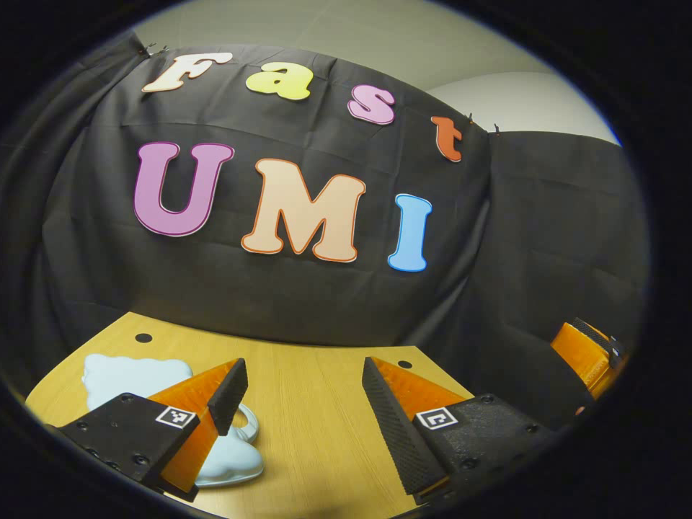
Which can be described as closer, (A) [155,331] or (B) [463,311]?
(A) [155,331]

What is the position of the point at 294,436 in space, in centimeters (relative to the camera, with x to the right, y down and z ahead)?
(-7.7, 38.1, 30.6)

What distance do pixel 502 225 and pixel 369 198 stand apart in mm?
597

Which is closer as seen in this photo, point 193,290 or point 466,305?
point 193,290

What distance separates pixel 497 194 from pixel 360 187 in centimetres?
68.0

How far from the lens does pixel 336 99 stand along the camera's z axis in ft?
1.928

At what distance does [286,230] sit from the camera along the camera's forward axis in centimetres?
58.3

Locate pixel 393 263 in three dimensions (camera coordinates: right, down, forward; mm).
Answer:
(152, 13, 714)

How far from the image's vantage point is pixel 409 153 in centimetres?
69.8

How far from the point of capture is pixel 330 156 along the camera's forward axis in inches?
23.76

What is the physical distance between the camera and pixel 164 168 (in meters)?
0.436

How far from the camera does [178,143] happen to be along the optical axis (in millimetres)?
440

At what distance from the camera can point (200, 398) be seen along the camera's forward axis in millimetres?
75

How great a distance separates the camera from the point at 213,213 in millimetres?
509

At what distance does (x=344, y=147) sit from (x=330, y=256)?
0.372 metres

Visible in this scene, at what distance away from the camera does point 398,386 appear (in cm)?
10.8

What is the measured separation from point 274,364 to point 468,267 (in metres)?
0.811

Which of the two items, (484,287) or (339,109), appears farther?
(484,287)

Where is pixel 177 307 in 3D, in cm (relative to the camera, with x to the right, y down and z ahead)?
(-48.9, 16.2, 53.3)

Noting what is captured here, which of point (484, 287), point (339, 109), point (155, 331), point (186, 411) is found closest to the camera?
point (186, 411)

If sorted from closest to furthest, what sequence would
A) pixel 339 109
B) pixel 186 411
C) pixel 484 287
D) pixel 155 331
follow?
pixel 186 411 < pixel 155 331 < pixel 339 109 < pixel 484 287

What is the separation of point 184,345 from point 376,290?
1.973 ft

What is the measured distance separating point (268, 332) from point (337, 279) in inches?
11.01
